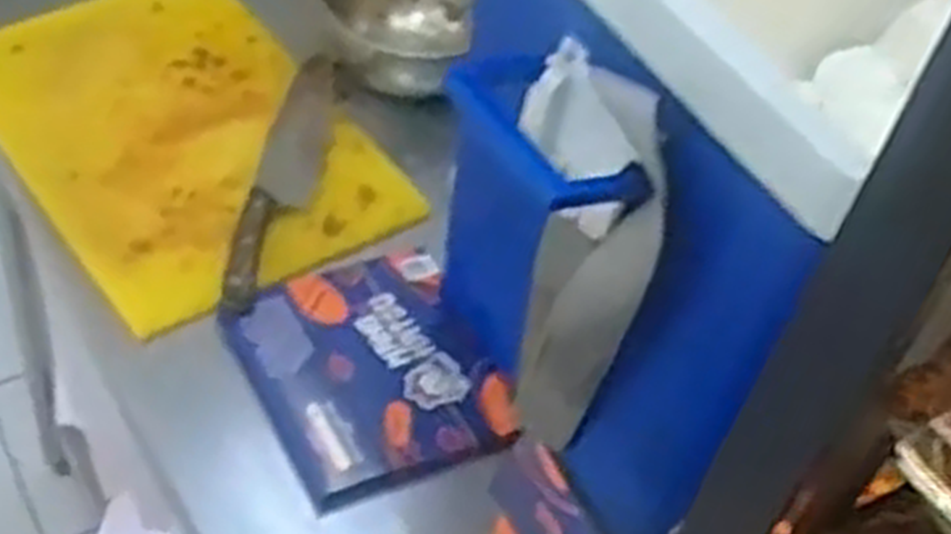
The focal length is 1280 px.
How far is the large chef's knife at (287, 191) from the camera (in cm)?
95.7
